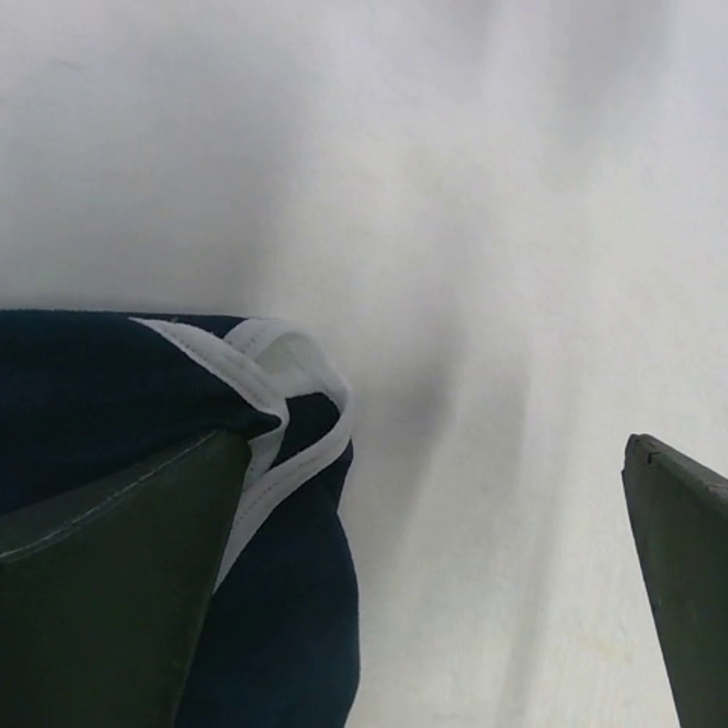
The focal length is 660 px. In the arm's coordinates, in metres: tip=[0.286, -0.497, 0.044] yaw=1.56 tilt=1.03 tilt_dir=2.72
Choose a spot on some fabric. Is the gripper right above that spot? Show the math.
Fabric: pixel (11, 402)
Going straight down, the gripper lands at: (372, 437)
Gap right in the image ≈ -0.080 m
Gap up in the image ≈ 0.010 m
Image right, in the arm's axes = (cos(yaw), sin(yaw)) = (cos(1.56), sin(1.56)) = (0.011, 1.000)
Image up, in the arm's axes = (-sin(yaw), cos(yaw)) = (-1.000, 0.011)
Move = gap right × image right + gap up × image up = -0.080 × (0.011, 1.000) + 0.010 × (-1.000, 0.011) = (-0.011, -0.080) m
Goal = tip + move = (0.286, -0.497) + (-0.011, -0.080) = (0.275, -0.577) m
Length of the move = √((-0.011)² + (-0.080)²) = 0.081 m
Lined up (within 0.02 m)? 0.081 ≥ 0.02, so no
